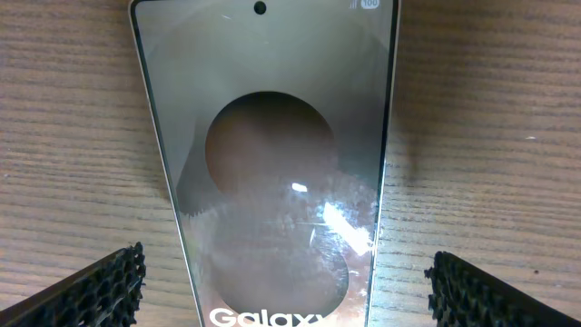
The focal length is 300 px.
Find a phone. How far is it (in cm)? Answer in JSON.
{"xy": [267, 71], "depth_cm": 8.9}
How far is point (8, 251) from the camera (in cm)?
12.9
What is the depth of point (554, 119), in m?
0.10
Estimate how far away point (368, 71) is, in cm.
8.8
